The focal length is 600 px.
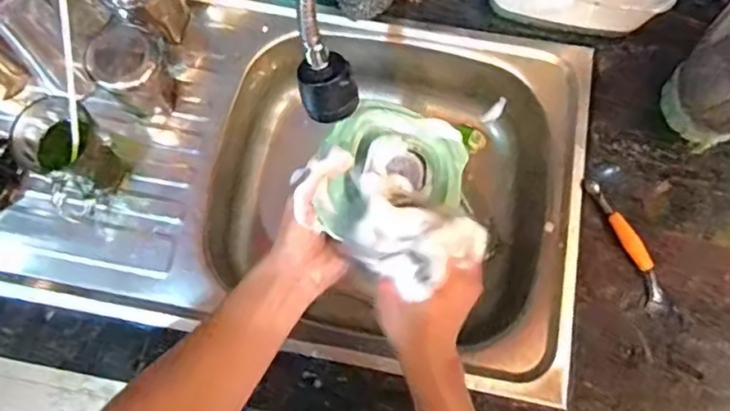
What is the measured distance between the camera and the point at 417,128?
21.92 inches

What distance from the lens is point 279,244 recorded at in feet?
1.655

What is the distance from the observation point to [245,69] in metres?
0.697

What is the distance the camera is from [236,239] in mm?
729

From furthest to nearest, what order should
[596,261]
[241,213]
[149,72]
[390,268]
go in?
[241,213]
[596,261]
[149,72]
[390,268]

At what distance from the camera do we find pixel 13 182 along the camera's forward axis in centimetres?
64.5

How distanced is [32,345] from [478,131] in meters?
0.582

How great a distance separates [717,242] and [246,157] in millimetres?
544

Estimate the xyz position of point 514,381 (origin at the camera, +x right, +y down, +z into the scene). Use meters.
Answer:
(0.149, 0.175, 0.626)

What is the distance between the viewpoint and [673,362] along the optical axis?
0.639 m

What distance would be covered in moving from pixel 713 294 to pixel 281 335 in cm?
46.1

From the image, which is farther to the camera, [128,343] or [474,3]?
[474,3]

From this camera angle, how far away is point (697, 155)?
69.7 cm

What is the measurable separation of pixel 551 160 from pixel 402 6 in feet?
0.852

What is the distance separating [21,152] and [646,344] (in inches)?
25.45

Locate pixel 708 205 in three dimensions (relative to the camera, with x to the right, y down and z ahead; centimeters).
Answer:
(38.0, -0.2, 68.7)

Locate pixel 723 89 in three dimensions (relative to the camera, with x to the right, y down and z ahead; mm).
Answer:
(366, -120, 626)

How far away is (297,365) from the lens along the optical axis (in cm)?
62.2

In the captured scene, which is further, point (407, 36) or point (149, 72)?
point (407, 36)

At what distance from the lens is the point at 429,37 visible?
2.301 feet

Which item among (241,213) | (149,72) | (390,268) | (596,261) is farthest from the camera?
(241,213)

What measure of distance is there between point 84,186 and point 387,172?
334mm
